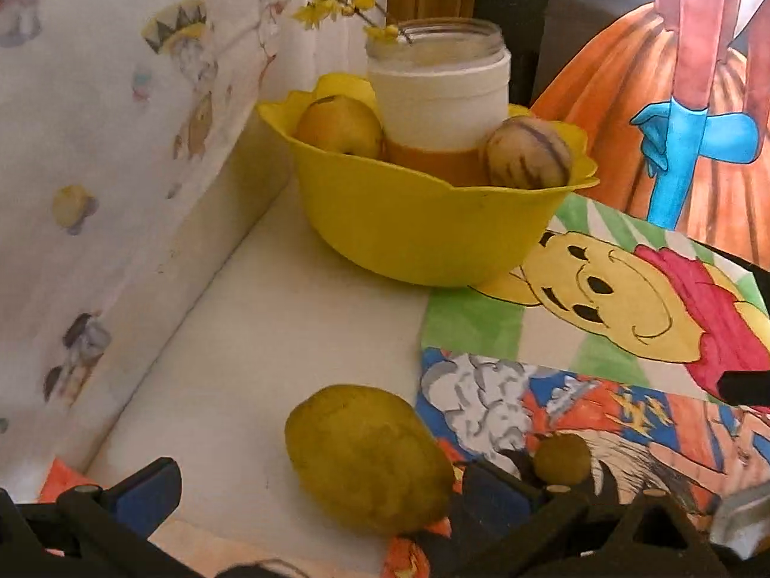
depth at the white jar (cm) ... 18.4
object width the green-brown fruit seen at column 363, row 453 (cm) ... 4.8
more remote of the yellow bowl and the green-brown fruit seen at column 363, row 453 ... yellow bowl
